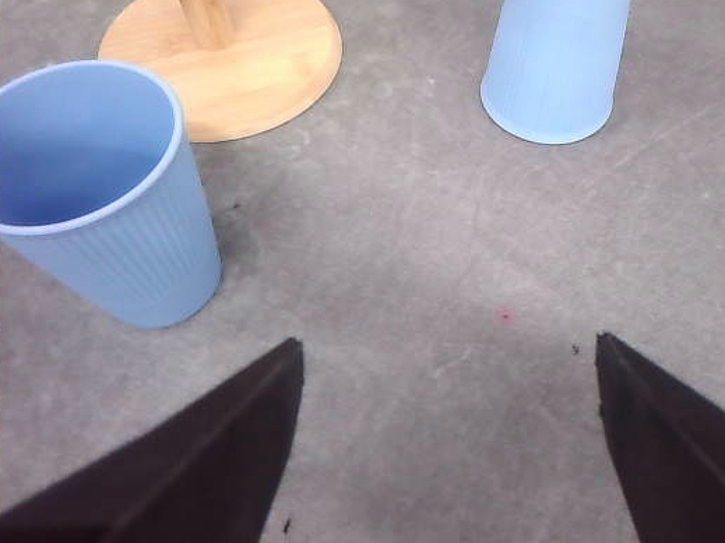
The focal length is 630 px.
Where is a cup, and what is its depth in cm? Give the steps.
Pixel: (97, 194)
Edges: (63, 65), (123, 320)
Size in pixels = sqrt((123 - 63)**2 + (320 - 65)**2) = 262 px
Real size ~ 11.2 cm
Depth = focal length * real size / size in pixels = 630 * 11.2 / 262 = 26.9 cm
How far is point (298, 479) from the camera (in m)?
0.268
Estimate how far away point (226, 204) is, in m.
0.346
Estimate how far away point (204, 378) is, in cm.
29.1
